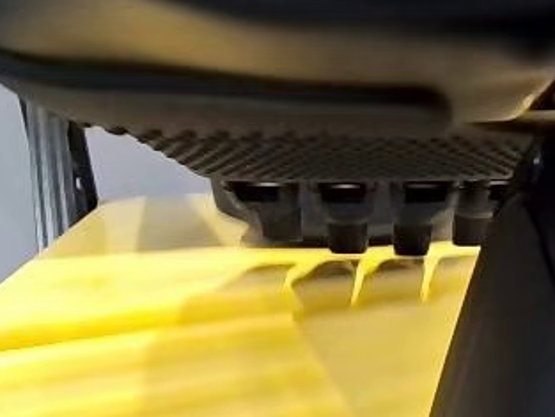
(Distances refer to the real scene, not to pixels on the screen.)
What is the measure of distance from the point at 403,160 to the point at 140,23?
44mm

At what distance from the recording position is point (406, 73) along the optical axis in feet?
0.19

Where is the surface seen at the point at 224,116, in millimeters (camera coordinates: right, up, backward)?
(-6, 11, -68)

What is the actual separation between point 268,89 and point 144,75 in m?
0.01

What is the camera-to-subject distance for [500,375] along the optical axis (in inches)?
2.48

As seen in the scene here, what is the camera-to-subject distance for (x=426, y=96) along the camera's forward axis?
6.1cm

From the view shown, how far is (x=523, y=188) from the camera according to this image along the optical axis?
6.5cm

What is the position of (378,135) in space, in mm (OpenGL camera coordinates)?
(14, 10, -73)

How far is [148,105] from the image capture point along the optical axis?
0.07m

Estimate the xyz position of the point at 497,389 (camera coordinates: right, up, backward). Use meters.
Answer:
(0.028, -0.023, -0.063)

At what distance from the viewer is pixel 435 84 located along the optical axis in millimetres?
59

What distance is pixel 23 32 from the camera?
0.193 ft

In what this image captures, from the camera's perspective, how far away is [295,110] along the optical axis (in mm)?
67

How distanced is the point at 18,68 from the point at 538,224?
5.9 cm

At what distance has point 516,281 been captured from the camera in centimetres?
6.2

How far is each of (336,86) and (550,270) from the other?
0.03 m
